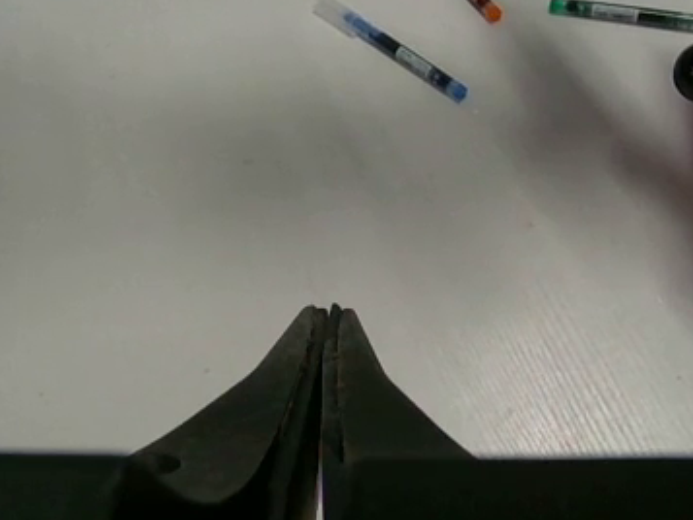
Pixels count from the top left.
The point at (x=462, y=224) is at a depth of 45.8 centimetres.
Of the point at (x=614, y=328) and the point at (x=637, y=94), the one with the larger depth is the point at (x=637, y=94).
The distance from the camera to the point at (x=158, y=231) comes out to 49.6 centimetres.
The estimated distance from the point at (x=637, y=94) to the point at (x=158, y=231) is 32.0 centimetres.
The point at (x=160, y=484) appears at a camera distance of 3.9 centimetres.
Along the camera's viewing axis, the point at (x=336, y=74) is 52.8 centimetres out.
